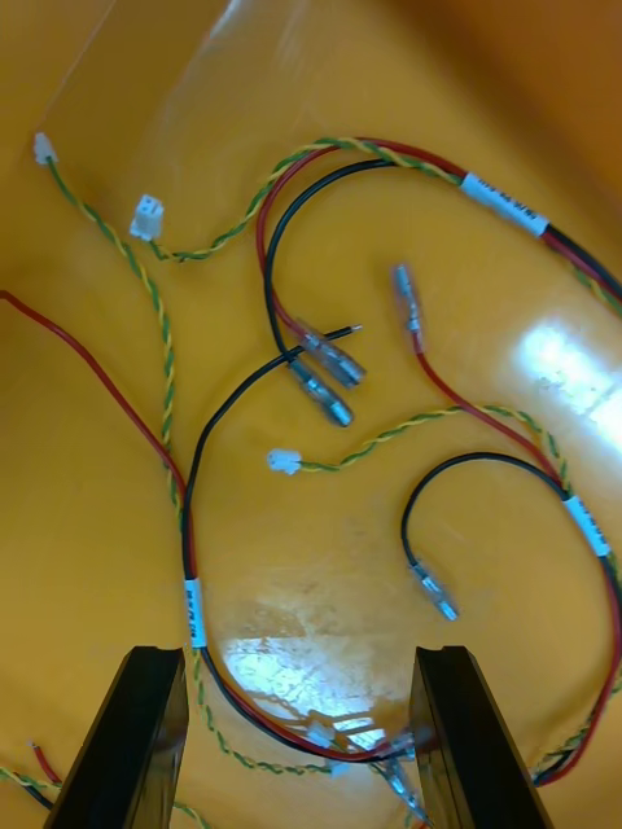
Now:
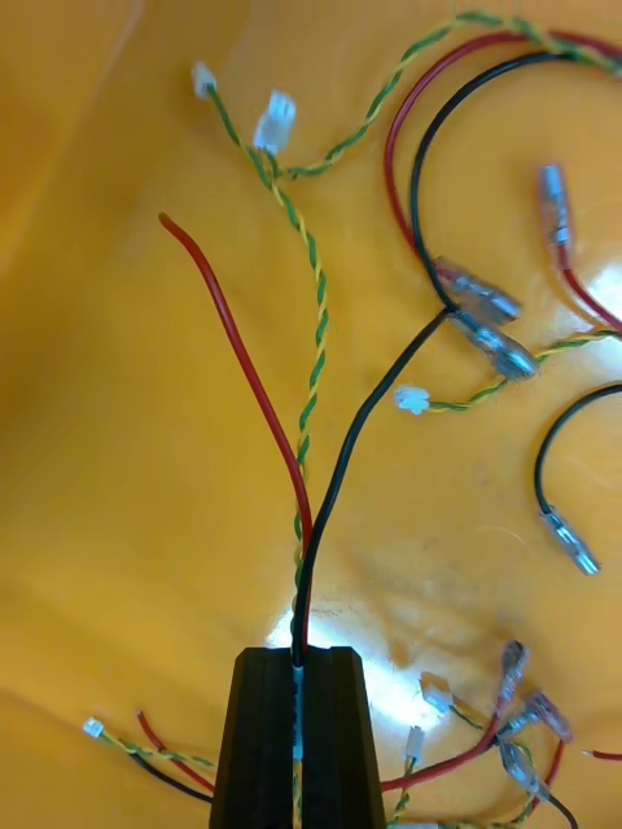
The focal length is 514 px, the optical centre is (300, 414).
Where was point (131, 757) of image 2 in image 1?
[26, 789]
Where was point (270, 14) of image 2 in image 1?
[160, 126]
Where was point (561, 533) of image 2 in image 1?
[426, 582]
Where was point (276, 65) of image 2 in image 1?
[166, 167]
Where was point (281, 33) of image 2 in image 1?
[170, 141]
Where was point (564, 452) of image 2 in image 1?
[427, 511]
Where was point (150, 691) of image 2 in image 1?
[47, 722]
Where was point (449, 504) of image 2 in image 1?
[325, 554]
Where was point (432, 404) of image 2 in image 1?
[304, 465]
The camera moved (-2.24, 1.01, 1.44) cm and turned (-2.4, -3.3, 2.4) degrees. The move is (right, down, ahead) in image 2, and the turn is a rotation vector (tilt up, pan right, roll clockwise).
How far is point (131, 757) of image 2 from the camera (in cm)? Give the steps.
In image 1: (26, 789)
Lens distortion: too large to triangulate
Depth ≈ 17.6 cm
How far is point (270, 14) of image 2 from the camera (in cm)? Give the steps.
In image 1: (160, 126)
Lens distortion: too large to triangulate
Depth ≈ 10.1 cm
